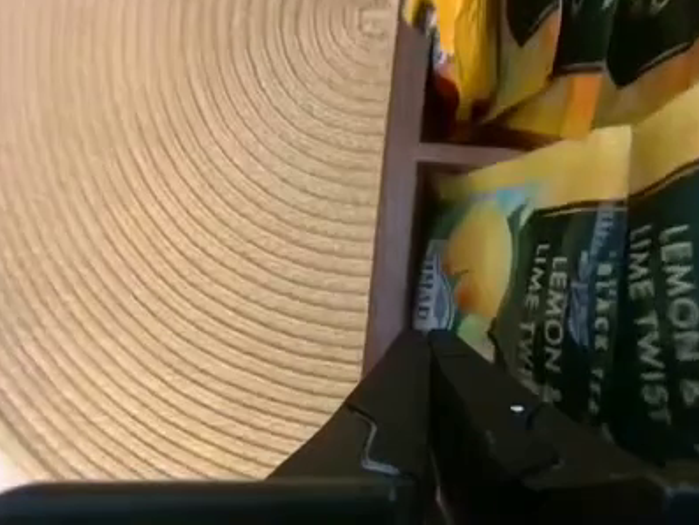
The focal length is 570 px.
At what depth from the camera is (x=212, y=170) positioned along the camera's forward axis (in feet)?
0.618

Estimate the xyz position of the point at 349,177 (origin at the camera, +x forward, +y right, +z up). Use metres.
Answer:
(0.179, 0.000, 0.027)

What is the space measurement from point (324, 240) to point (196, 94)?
66 millimetres

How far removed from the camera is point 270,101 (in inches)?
7.32

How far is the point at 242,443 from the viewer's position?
0.181 m

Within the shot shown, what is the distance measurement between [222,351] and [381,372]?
109 mm

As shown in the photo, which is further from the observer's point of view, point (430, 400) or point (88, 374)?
point (88, 374)

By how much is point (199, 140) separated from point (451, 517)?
14.6 centimetres

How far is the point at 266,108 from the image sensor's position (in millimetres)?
186

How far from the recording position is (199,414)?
184 millimetres

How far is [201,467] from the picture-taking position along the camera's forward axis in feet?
0.600

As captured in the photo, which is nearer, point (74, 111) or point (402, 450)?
point (402, 450)

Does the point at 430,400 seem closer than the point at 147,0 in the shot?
Yes

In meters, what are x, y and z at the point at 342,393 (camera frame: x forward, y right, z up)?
(0.176, -0.002, -0.040)

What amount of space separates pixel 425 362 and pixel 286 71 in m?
0.127

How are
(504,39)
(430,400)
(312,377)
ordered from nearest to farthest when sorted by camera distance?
(430,400)
(504,39)
(312,377)

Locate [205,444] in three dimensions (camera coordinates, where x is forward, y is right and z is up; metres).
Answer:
(0.183, -0.045, -0.058)

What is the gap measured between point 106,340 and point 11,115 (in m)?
0.086

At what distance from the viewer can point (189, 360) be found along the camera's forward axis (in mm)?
186

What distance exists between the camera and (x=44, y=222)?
0.650 ft

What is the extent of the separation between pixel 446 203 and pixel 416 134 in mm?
16

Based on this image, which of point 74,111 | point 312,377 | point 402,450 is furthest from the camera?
point 74,111

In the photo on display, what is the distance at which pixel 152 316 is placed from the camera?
0.620 feet
